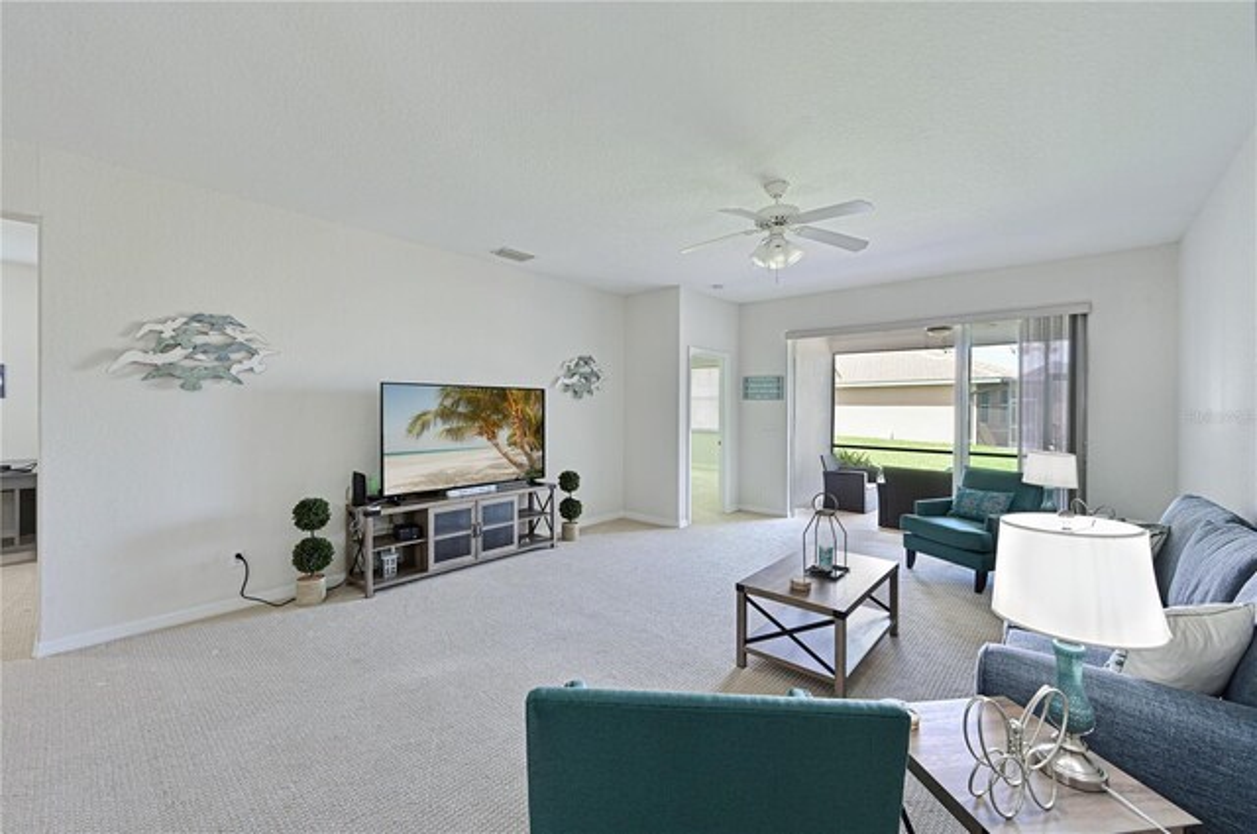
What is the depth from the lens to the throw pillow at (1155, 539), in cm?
249.2
